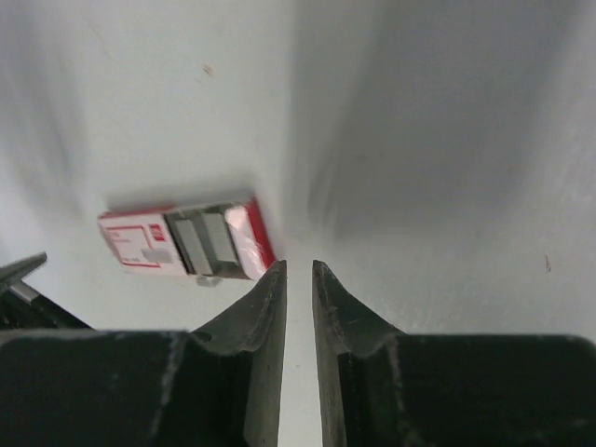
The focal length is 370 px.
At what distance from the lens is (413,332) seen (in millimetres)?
151

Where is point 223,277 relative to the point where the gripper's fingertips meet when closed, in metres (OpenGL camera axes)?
(-0.039, -0.010, -0.040)

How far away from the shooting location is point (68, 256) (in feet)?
0.970

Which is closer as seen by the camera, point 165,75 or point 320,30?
point 320,30

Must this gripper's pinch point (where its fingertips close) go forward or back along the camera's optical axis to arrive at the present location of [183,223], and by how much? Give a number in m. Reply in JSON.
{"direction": "forward", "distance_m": 0.036}

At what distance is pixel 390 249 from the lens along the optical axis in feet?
0.459

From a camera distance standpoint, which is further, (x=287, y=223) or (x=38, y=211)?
(x=38, y=211)

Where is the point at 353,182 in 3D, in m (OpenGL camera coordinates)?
(0.019, 0.016, -0.136)

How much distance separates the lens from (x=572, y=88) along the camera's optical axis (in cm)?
9.2

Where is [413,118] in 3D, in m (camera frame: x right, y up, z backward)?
(0.035, 0.034, -0.115)

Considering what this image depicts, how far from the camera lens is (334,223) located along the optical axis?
0.148 meters

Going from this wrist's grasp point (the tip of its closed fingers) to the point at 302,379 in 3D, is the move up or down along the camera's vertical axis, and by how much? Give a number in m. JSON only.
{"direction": "down", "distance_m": 0.070}

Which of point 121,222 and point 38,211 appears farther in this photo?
point 38,211

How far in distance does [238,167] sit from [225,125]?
0.061 feet

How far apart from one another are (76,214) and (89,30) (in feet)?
0.440

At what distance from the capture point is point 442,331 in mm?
143

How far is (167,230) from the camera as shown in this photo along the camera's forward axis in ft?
0.628

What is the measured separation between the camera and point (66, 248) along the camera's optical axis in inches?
11.45

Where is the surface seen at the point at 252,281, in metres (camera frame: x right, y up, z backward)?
(-0.026, -0.029, -0.189)

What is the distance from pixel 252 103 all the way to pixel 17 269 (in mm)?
178

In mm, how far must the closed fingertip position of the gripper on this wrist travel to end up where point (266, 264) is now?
23

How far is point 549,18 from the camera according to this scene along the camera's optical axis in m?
0.089

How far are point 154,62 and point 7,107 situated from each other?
157 millimetres

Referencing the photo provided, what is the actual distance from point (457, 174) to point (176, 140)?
0.127 m

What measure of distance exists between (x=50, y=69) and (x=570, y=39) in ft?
0.786

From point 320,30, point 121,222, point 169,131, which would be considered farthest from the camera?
point 121,222

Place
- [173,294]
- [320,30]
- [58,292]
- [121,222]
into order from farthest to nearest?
[58,292] → [173,294] → [121,222] → [320,30]
